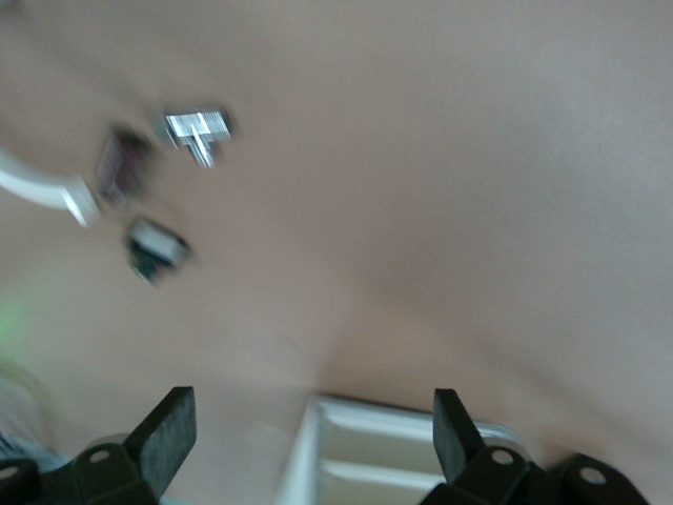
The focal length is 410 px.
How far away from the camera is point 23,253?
1.371 ft

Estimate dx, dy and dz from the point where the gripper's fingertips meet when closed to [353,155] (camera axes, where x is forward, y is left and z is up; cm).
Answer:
(17.9, -2.2, 14.8)

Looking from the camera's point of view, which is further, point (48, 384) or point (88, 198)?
point (48, 384)

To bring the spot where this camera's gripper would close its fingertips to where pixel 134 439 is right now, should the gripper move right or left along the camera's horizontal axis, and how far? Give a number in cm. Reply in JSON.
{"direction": "left", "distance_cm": 4.9}

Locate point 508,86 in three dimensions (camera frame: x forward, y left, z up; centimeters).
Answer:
(30.6, -12.8, 12.9)

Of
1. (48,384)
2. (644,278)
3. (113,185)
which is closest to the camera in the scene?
(113,185)

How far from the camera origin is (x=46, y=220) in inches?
15.46

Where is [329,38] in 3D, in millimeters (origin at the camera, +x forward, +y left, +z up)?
(292, 7, 157)

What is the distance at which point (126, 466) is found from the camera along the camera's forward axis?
100 millimetres

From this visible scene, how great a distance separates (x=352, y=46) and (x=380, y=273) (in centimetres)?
21.2

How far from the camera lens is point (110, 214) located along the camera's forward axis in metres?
0.385

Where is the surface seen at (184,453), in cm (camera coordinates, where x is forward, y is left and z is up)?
(14.2, 5.5, -6.9)

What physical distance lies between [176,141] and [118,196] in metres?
0.076

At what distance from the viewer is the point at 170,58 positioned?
303mm

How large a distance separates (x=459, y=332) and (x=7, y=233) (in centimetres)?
48.6

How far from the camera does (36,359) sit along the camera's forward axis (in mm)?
520

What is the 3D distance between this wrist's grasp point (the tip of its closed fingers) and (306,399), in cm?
40.7

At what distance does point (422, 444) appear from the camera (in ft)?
1.818

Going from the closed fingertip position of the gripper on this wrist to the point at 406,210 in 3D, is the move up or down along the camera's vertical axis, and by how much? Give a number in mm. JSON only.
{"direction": "up", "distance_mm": 104}

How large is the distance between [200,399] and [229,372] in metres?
0.076

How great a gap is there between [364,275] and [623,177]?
0.246 meters

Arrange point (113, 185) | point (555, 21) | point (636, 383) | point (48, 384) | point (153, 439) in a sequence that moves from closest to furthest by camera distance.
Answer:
point (153, 439)
point (555, 21)
point (113, 185)
point (636, 383)
point (48, 384)

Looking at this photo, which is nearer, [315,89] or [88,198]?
[315,89]

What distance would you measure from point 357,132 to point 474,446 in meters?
0.268

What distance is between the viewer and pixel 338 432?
525mm

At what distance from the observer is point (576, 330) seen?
1.502 ft

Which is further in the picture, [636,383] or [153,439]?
[636,383]
